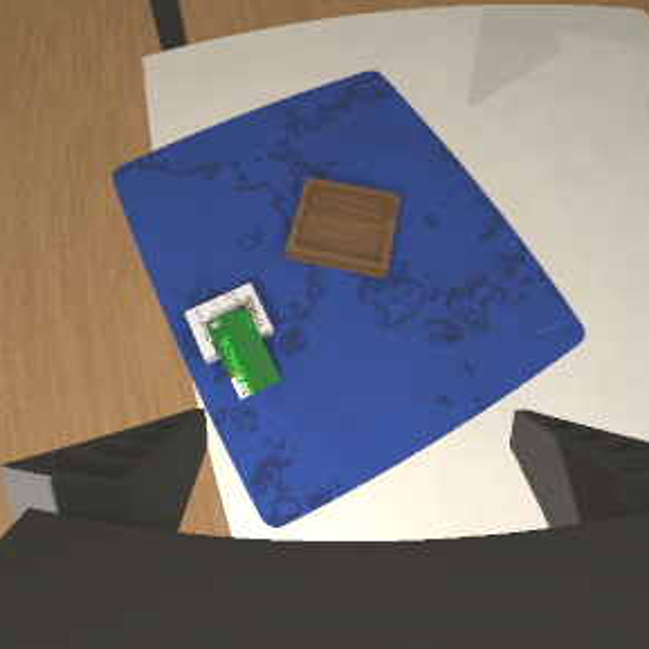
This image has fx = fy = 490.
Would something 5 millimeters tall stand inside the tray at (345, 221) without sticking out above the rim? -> Yep
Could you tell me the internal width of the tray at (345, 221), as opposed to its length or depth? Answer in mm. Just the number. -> 77
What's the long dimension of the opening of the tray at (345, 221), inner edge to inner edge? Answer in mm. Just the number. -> 86
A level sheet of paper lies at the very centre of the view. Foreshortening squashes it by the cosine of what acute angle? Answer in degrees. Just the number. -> 21
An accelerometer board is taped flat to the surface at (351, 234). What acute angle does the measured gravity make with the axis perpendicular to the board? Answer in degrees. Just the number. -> 0
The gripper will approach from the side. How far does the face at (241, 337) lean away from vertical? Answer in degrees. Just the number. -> 71
